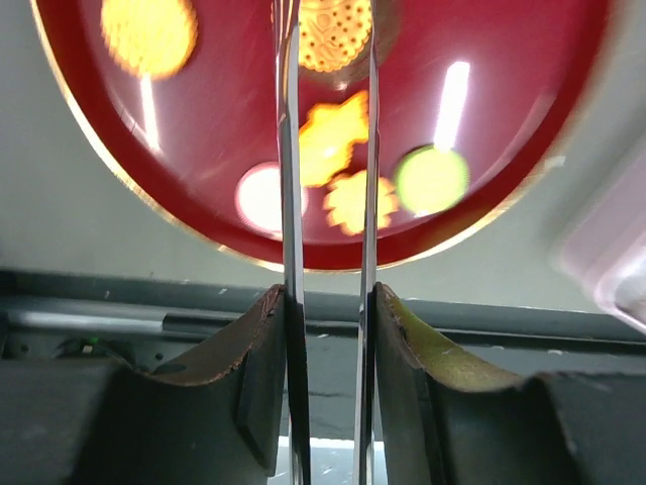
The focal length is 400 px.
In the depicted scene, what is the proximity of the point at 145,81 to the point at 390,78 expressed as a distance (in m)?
0.144

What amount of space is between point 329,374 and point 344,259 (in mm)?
118

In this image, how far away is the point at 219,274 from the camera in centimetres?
29.1

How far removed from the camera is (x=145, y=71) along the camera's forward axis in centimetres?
21.8

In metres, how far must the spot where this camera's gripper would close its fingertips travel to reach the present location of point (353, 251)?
0.126

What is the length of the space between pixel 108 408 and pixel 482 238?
0.939 ft

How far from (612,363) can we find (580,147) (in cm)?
20.7

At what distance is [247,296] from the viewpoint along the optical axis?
0.308m

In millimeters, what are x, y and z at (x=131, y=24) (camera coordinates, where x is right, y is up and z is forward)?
(-104, 116, 207)

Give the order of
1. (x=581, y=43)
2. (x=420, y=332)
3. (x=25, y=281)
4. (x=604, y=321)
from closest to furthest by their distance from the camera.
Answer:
(x=420, y=332), (x=581, y=43), (x=25, y=281), (x=604, y=321)

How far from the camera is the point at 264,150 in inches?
9.79

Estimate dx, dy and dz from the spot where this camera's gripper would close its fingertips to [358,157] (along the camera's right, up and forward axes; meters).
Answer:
(0.018, 0.074, 0.102)

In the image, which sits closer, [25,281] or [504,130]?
[504,130]

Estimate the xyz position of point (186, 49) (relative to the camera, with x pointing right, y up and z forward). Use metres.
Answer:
(-0.077, 0.105, 0.212)

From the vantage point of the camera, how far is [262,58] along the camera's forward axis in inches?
8.90

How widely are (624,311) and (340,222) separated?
0.688 feet

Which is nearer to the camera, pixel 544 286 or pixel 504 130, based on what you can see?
pixel 504 130

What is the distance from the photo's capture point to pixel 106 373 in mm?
36

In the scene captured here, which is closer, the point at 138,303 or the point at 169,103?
the point at 169,103

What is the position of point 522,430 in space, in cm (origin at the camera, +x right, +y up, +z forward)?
(1.9, -1.9, 3.9)

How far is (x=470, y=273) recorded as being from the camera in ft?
0.988

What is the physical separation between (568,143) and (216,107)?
0.230 m

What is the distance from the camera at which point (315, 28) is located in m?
0.220

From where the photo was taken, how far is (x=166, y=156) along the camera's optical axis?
0.248 m

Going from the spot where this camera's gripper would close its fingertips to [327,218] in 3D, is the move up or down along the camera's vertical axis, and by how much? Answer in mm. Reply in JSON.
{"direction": "up", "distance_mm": 36}

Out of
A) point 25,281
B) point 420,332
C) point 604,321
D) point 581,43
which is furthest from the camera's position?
point 604,321

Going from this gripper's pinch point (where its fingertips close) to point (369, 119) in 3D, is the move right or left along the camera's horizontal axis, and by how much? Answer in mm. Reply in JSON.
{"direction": "right", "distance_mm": 24}
